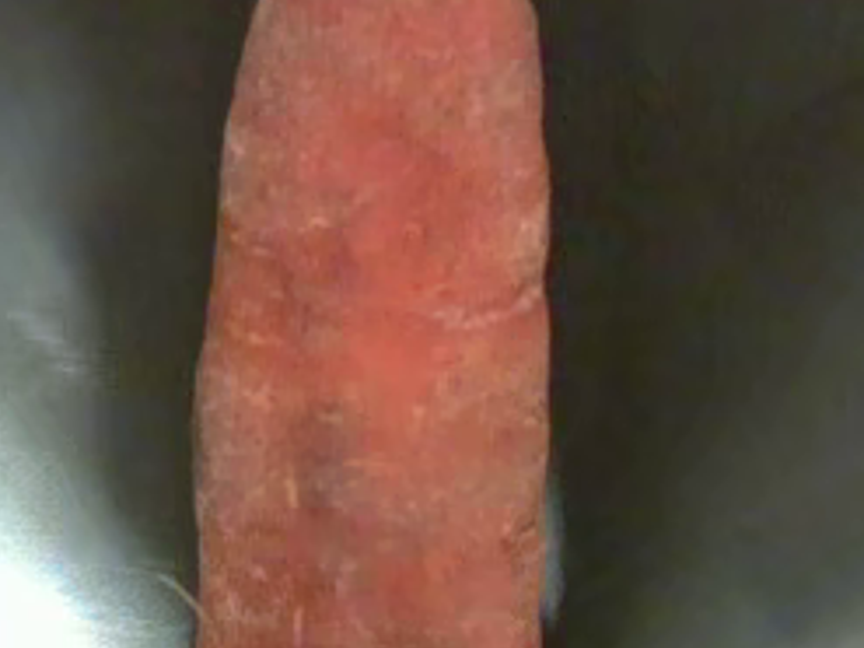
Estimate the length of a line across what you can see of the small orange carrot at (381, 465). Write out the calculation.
True size ≈ 2.2 cm
Endpoints: (197, 465), (543, 465)
Apparent size = 543 - 197 = 346 px
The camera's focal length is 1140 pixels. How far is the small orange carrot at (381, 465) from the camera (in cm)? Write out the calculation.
Distance = focal length * true size / apparent size = 1140 * 2.2 / 346 = 7.2 cm
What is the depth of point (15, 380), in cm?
7.9
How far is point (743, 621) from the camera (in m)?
0.085
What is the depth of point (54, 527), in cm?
8.5
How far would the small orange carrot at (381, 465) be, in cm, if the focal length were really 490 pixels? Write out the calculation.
Distance = focal length * true size / apparent size = 490 * 2.2 / 346 = 3.1 cm
